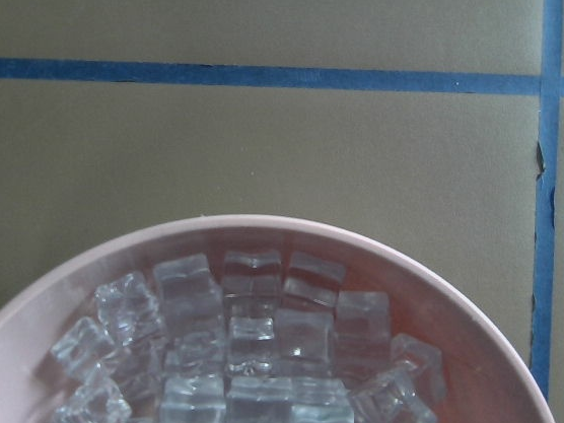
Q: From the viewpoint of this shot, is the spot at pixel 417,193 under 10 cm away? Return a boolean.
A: false
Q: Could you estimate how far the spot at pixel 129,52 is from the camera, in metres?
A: about 0.230 m
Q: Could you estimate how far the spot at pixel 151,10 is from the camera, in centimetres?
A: about 22.9 cm
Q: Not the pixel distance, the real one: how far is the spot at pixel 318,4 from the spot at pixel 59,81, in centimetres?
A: about 13.3 cm
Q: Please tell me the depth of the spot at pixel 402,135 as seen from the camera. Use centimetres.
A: about 23.3 cm
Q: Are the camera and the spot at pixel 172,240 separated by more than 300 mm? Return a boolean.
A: false
